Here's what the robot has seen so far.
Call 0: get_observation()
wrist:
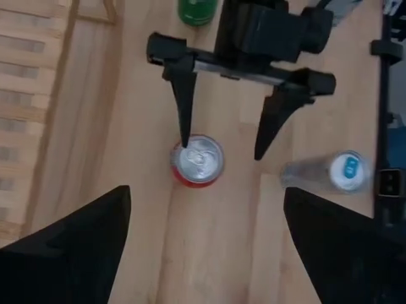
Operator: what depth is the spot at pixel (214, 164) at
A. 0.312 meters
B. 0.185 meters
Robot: A. 0.312 meters
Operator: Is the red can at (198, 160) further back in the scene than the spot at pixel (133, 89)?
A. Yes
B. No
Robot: B. No
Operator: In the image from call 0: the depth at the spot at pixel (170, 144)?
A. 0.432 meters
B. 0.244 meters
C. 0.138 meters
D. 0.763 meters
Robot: A. 0.432 meters
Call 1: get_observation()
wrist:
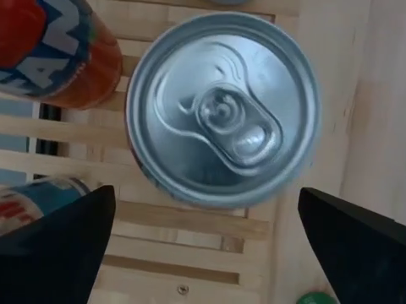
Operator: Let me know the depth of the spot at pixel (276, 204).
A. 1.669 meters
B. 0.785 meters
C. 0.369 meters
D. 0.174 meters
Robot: C. 0.369 meters
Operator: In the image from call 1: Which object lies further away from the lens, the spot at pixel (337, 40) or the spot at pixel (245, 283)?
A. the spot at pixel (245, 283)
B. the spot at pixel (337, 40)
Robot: B. the spot at pixel (337, 40)
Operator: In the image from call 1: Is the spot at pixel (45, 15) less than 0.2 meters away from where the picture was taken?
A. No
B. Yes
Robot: B. Yes
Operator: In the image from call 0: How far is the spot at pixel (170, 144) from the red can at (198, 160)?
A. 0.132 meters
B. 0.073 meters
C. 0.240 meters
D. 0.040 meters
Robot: A. 0.132 meters
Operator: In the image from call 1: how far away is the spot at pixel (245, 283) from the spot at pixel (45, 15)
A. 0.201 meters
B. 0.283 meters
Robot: A. 0.201 meters
